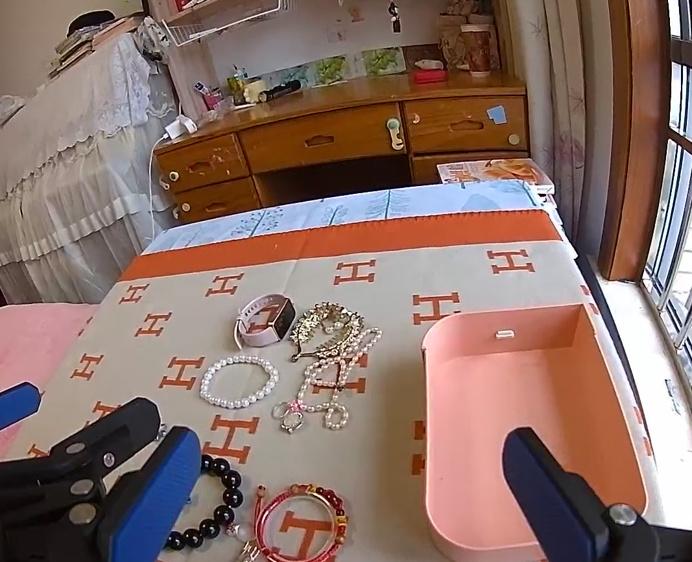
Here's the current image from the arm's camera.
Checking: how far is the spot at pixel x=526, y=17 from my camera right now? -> I'd estimate 743 mm.
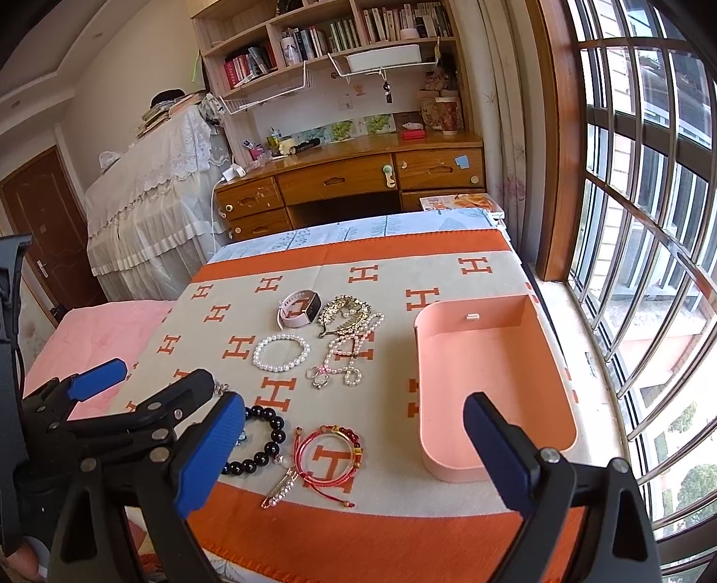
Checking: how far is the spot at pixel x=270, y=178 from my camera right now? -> I'd estimate 1120 mm.
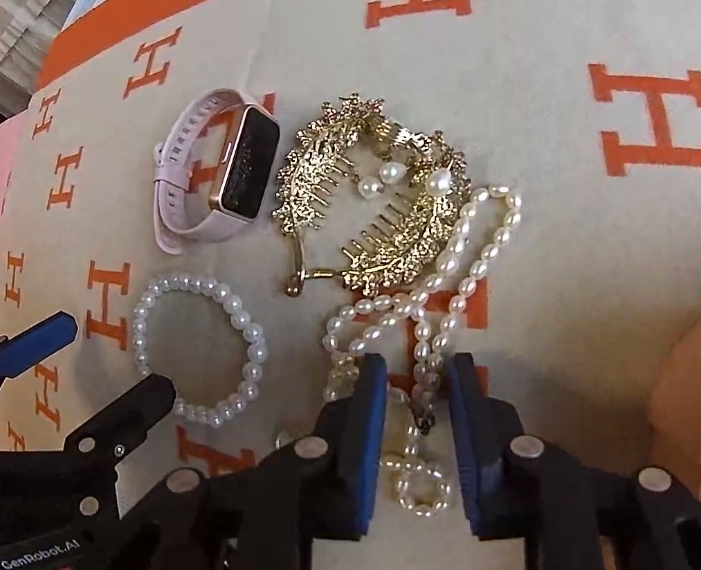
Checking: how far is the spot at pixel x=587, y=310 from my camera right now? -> I'd estimate 113 mm.
